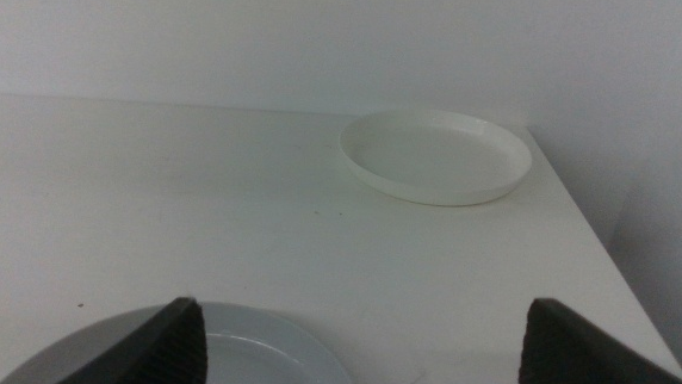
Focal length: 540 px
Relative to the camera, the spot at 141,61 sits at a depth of 605 millimetres.
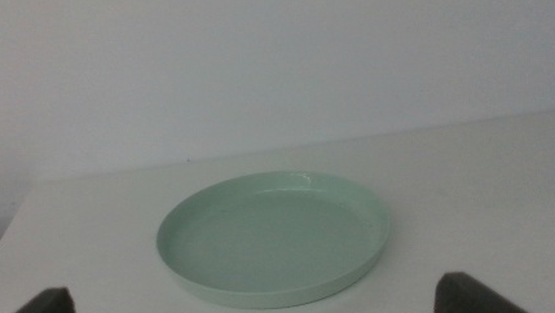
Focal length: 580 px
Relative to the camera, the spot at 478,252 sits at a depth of 421 millimetres.
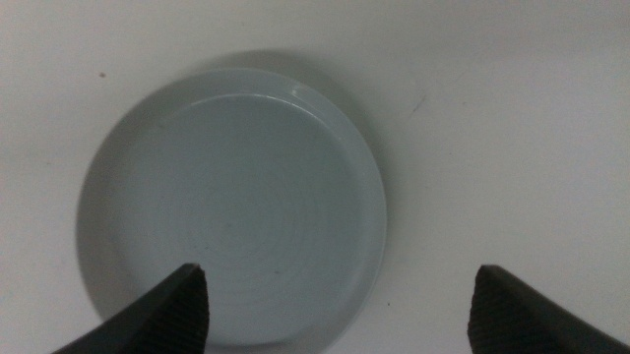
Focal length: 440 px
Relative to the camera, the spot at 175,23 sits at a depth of 296 millimetres.
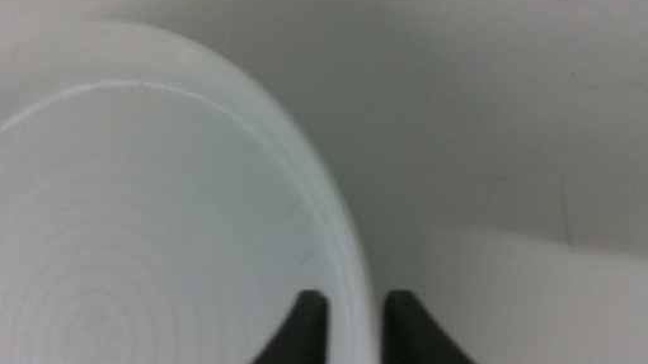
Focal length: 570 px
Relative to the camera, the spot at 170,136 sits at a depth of 179 millimetres.
